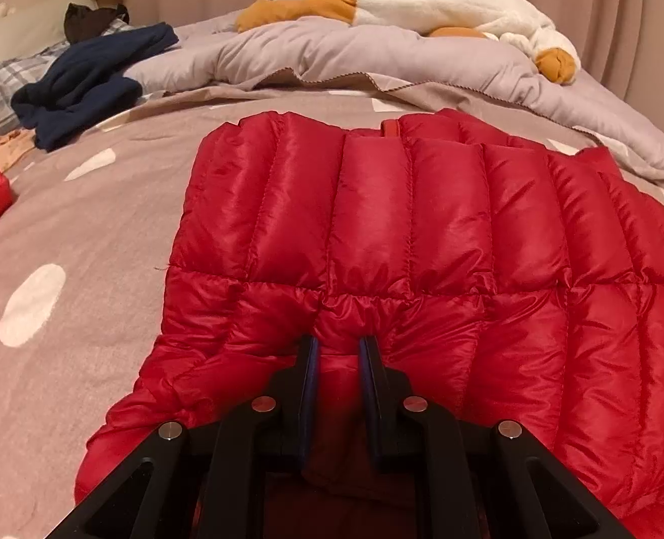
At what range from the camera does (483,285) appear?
9.8 centimetres

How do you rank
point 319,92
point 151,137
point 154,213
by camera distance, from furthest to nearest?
point 319,92
point 151,137
point 154,213

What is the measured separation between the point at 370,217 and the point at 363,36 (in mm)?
315

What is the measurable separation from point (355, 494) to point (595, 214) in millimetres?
141

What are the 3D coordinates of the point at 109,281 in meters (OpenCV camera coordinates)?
(-0.124, 0.007, 0.141)

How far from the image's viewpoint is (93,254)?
0.508 ft

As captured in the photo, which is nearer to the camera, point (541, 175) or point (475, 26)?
point (541, 175)

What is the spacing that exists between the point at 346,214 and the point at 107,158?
0.292 m

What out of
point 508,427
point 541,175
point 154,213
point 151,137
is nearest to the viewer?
point 508,427

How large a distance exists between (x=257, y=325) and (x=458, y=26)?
584 mm

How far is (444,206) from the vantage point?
104 millimetres

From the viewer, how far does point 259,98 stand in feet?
1.023

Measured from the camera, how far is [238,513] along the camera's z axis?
4.1cm

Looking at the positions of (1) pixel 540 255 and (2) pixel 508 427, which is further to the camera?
(1) pixel 540 255

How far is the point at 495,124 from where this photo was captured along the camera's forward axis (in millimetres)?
270

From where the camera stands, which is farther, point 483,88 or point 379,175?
point 483,88

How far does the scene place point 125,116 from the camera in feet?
1.041

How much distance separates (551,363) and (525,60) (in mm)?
470

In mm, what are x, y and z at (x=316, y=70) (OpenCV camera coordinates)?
(-20, -230, 305)

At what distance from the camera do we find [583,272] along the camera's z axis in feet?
0.301

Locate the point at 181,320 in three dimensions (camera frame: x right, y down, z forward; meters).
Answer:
(-0.054, 0.018, 0.101)

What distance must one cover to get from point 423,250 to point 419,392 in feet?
0.156

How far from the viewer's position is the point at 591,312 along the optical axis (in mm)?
87
